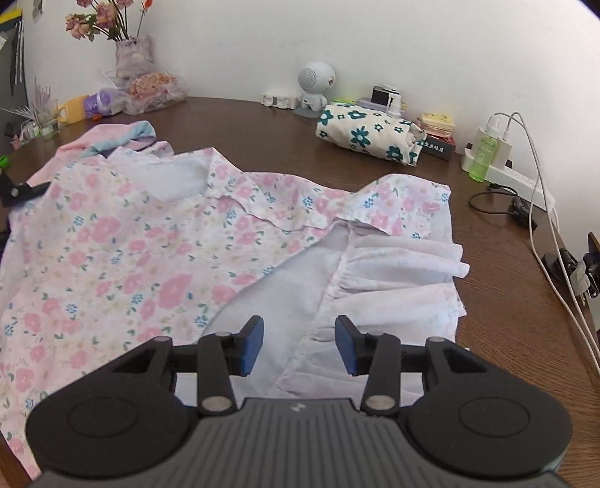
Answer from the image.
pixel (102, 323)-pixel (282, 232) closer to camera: pixel (102, 323)
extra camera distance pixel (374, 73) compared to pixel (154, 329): 346 mm
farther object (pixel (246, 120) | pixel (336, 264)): pixel (246, 120)
